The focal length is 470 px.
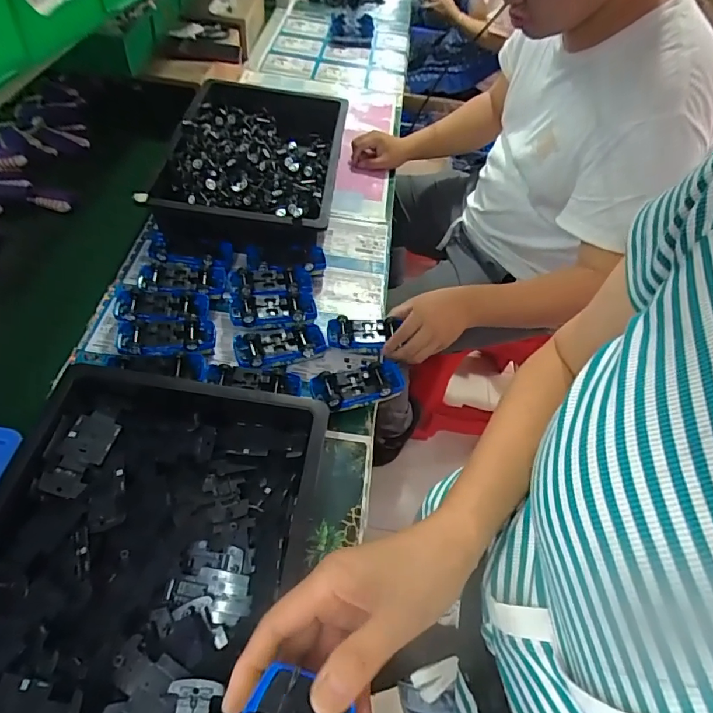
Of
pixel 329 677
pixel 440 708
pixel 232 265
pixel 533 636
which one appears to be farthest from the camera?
pixel 232 265

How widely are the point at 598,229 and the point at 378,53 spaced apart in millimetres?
1050

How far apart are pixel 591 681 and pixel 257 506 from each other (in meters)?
0.42

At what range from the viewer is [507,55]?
3.174ft

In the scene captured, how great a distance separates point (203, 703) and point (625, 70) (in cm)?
89.7

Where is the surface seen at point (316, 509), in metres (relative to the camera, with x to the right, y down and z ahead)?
(-0.050, 0.192, 0.584)

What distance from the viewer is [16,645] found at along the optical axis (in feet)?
1.29

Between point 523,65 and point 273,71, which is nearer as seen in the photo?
point 523,65

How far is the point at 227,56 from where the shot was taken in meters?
1.14

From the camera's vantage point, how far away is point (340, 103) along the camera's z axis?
3.352 ft

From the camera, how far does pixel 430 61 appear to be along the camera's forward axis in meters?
1.82

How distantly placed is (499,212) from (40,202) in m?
0.87

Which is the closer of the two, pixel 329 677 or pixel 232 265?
pixel 329 677

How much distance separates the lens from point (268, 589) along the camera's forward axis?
1.598 feet

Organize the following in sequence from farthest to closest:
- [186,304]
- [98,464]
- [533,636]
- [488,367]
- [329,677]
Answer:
[488,367], [186,304], [98,464], [533,636], [329,677]

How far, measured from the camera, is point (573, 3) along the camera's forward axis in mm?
637

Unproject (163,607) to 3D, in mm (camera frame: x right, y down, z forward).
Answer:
(-193, 252, 468)

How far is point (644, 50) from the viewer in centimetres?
64.1

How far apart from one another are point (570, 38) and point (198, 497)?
820 mm

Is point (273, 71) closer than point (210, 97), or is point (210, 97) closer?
point (210, 97)

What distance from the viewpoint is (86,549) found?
1.527 ft

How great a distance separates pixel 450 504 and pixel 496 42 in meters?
1.85

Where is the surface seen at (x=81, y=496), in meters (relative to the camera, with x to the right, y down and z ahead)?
(-0.295, 0.150, 0.501)
